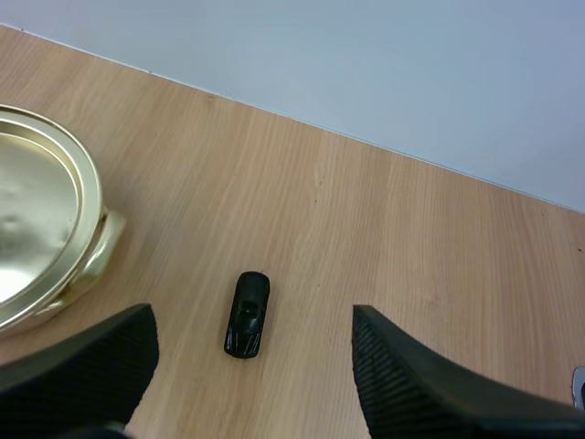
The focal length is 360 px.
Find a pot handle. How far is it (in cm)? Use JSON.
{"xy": [114, 223], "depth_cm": 21.9}
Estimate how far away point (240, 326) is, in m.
0.28
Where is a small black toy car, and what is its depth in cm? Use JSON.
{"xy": [252, 288], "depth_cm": 29.1}
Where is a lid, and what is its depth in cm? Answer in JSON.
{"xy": [49, 180], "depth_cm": 23.9}
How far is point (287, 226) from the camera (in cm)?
34.5
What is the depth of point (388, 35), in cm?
29.4
